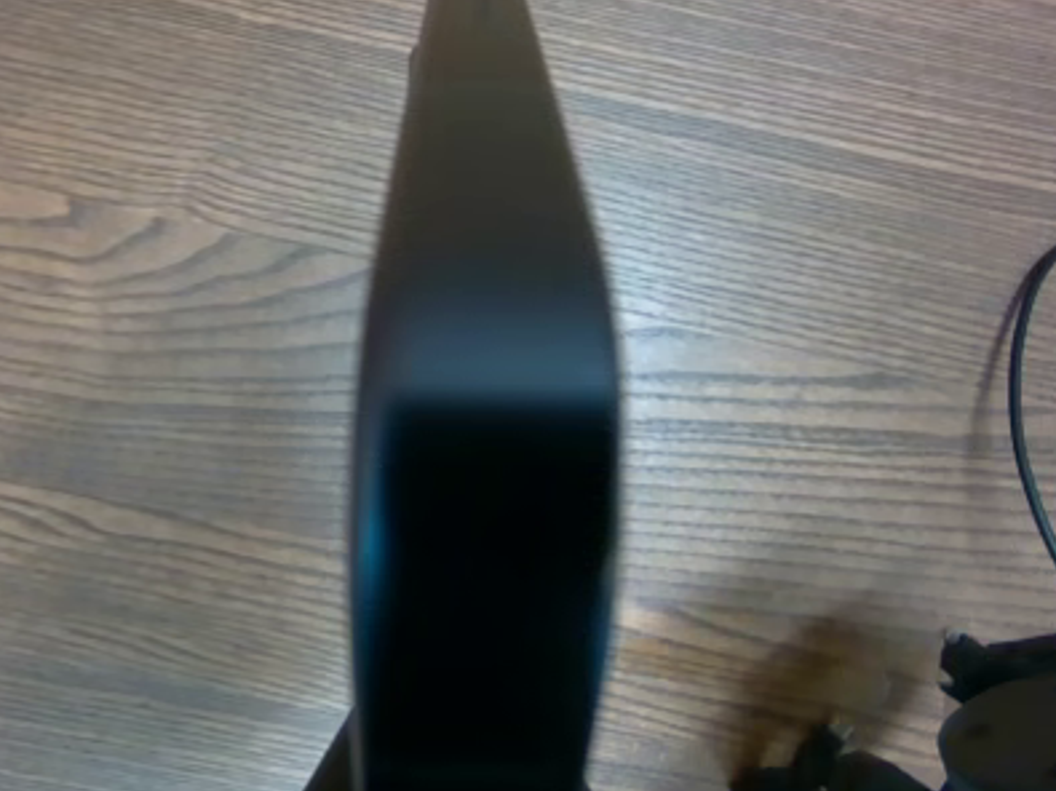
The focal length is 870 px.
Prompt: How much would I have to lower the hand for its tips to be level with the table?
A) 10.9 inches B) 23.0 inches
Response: A) 10.9 inches

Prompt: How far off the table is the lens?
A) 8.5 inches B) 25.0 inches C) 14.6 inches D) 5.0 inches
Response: C) 14.6 inches

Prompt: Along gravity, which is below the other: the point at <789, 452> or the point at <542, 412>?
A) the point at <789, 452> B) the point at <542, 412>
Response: A) the point at <789, 452>

